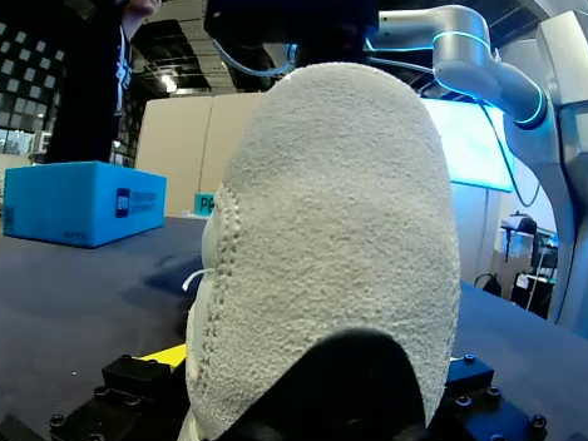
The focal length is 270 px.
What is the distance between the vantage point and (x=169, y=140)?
7.749 ft

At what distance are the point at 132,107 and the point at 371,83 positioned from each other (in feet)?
22.434

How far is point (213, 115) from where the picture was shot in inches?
92.28

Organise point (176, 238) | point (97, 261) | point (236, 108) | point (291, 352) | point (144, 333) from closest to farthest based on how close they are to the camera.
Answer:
1. point (291, 352)
2. point (144, 333)
3. point (97, 261)
4. point (176, 238)
5. point (236, 108)

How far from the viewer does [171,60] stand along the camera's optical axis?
469.3 cm

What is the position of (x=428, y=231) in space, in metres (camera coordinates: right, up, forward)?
(0.034, -0.002, 0.062)

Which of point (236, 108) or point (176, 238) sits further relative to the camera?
point (236, 108)

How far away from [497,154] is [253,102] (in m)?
2.096

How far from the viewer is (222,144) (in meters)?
2.358

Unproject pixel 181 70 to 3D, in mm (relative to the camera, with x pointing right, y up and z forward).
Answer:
(-2576, 3495, 5002)

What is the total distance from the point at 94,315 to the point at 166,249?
265mm

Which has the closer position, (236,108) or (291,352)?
(291,352)

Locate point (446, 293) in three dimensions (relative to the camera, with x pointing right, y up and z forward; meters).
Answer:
(0.041, -0.019, 0.061)

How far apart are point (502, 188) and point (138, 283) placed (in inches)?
79.70

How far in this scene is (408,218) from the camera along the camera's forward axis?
6.1 centimetres

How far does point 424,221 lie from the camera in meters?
0.062

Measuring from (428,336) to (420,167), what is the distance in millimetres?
45

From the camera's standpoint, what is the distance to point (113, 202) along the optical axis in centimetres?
40.0

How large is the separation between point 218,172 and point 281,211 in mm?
2453

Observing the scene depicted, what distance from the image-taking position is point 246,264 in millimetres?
61

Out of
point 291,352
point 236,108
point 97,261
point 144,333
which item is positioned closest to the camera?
point 291,352

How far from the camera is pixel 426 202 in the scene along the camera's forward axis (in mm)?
64

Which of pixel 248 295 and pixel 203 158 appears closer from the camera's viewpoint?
pixel 248 295
